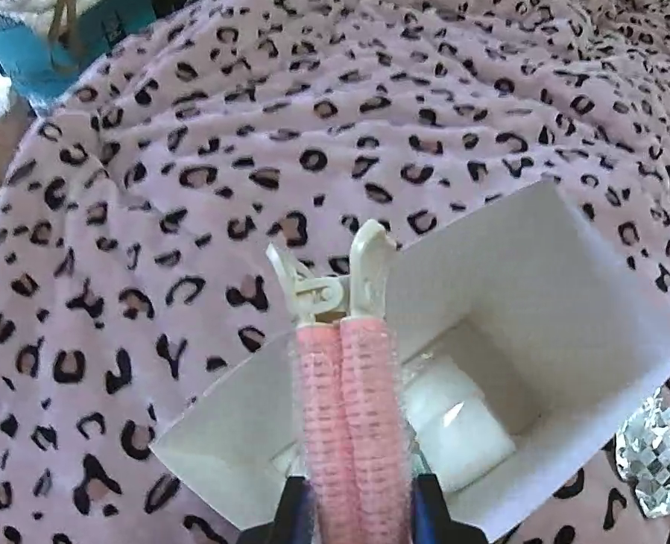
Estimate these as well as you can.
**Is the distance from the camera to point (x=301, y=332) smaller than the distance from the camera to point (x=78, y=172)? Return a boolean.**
true

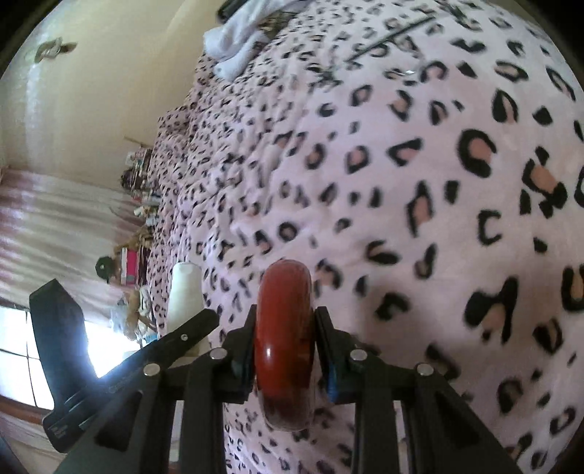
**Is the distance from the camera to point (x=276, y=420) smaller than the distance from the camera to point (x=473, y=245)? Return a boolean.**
true

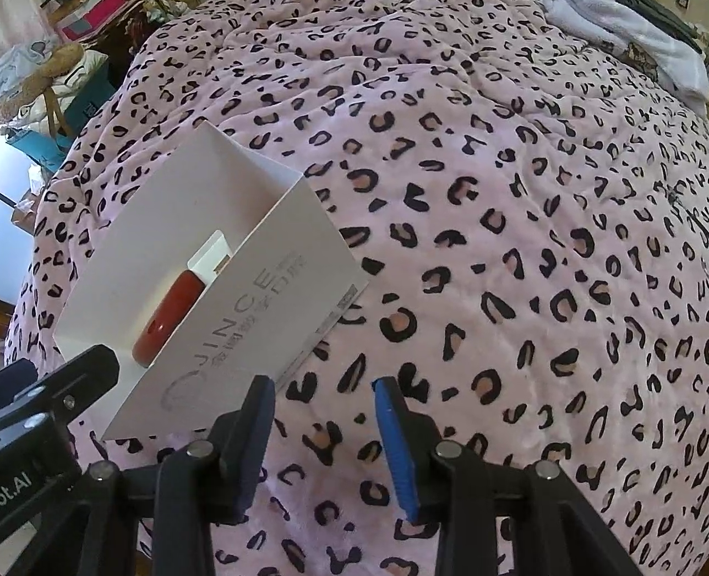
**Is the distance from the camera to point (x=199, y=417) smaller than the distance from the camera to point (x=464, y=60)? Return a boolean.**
true

